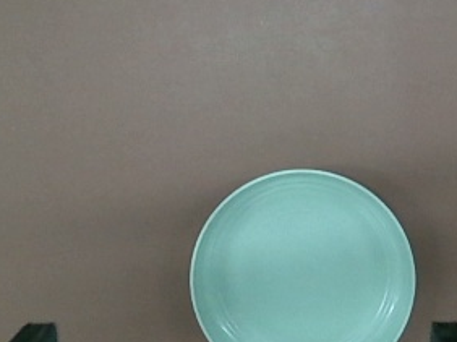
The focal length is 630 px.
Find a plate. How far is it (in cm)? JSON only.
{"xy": [303, 279], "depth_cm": 57.1}
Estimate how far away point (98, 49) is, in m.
0.576
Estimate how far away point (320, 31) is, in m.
0.571
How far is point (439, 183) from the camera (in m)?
0.572
